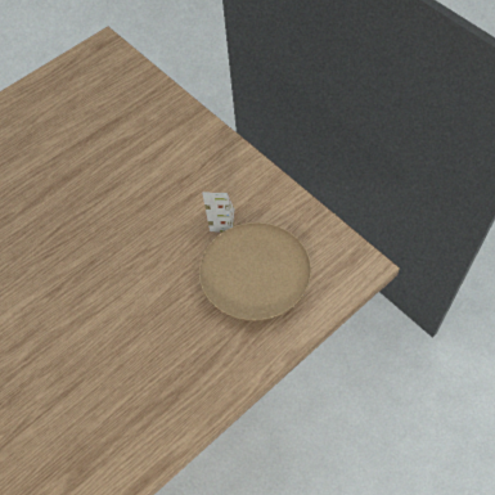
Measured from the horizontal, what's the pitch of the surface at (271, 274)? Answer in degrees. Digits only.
0

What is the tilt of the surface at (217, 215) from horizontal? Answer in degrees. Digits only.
90

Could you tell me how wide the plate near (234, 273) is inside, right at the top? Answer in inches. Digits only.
8

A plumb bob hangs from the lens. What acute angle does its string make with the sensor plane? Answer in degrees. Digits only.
58

